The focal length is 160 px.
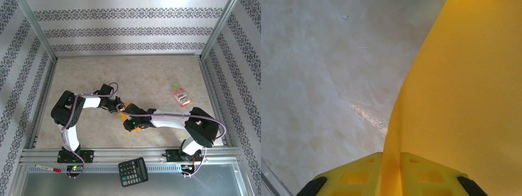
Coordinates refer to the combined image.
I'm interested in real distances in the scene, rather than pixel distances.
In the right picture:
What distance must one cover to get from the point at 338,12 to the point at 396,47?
0.06 meters

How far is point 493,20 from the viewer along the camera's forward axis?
0.10 meters

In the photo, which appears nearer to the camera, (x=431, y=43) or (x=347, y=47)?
(x=431, y=43)

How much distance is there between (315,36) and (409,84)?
10.0cm

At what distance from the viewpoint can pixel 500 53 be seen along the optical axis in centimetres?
9.7

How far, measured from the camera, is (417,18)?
115 millimetres

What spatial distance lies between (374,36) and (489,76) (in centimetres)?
8.8

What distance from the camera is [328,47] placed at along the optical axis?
0.14 metres

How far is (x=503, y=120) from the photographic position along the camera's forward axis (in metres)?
0.10

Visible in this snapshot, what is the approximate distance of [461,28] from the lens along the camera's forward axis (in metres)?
0.10

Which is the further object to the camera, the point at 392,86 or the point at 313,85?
the point at 313,85

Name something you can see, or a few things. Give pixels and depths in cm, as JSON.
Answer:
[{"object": "paper", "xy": [464, 82], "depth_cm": 10.4}]

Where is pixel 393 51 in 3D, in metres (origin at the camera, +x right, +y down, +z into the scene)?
(0.002, -0.037, 0.122)

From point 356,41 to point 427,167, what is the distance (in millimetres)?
110

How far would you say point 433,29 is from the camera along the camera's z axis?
0.364 feet

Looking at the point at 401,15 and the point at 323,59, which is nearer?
the point at 401,15

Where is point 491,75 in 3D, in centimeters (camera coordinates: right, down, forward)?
(6.2, -1.6, 9.9)

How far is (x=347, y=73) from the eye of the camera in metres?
0.14
